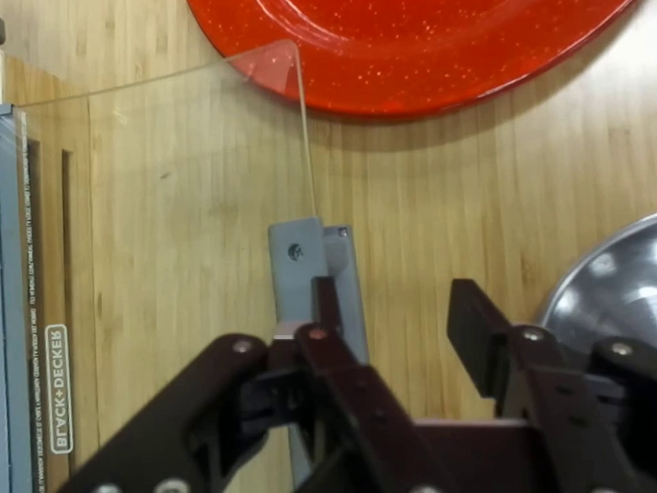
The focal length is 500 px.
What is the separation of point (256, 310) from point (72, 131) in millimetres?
174

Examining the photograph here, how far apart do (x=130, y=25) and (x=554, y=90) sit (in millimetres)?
258

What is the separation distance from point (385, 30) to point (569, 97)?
0.097 meters

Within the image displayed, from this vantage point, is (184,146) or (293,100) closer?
(293,100)

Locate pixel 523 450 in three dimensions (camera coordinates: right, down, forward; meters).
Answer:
(0.034, 0.036, 0.091)

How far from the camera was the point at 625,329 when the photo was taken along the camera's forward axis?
0.207 meters

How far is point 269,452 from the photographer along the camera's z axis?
0.275 meters

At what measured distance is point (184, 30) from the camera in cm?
30.9

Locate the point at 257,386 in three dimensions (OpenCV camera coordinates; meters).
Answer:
(-0.016, 0.032, 0.113)

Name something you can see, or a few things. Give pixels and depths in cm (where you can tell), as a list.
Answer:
- glass door (176,185)
- door handle (294,283): 20.6 cm

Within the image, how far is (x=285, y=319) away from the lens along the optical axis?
20.6 centimetres

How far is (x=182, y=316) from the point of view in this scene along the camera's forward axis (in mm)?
296

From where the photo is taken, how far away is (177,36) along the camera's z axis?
0.310 meters

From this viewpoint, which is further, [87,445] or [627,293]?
[87,445]

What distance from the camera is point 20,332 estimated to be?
0.233m

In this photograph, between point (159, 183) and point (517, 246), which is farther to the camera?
point (159, 183)

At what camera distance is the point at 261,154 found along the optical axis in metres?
0.286

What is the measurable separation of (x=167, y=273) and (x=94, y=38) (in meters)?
0.169
